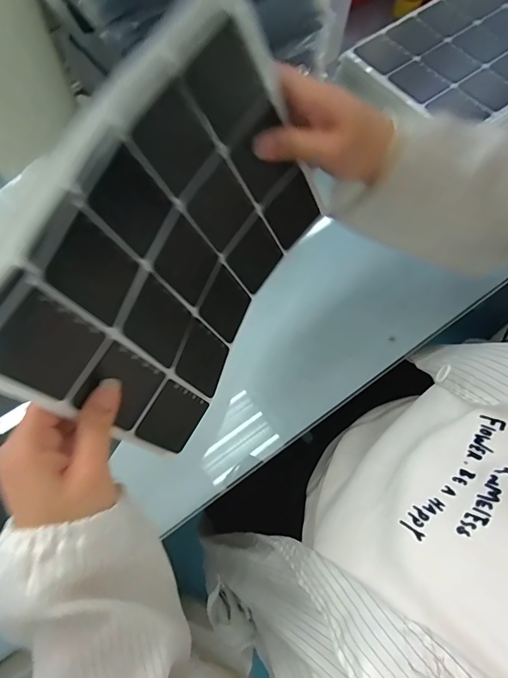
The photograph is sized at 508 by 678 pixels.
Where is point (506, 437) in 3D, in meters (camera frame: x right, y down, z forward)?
(0.155, 0.062, 0.245)

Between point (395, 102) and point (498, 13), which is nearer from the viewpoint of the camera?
point (395, 102)

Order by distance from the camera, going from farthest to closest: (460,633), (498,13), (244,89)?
(498,13)
(244,89)
(460,633)

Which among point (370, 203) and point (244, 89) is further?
point (370, 203)

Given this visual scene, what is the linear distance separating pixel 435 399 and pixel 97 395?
26.1 centimetres

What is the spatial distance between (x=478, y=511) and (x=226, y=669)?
44.0 cm

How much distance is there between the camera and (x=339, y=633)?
21.3 cm

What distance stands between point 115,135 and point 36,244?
0.08 metres

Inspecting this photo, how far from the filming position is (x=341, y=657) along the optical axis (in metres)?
0.20

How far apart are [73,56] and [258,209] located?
38.3 centimetres

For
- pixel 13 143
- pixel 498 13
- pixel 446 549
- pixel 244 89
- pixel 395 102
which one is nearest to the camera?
pixel 446 549

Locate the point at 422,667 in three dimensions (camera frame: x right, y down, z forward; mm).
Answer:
(74, 147, 169)

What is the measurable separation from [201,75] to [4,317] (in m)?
0.19

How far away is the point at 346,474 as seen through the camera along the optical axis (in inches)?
13.96

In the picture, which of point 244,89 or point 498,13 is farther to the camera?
point 498,13

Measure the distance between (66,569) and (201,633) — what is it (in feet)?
1.35

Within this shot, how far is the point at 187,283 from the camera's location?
12.86 inches

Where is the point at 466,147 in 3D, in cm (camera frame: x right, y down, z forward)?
(16.5, -15.0, 32.1)

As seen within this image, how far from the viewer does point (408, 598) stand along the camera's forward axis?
202 millimetres

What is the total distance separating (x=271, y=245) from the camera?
0.35 meters

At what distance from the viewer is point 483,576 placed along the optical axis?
191mm

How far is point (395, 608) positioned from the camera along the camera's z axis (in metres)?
0.20

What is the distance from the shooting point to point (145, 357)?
0.845 feet
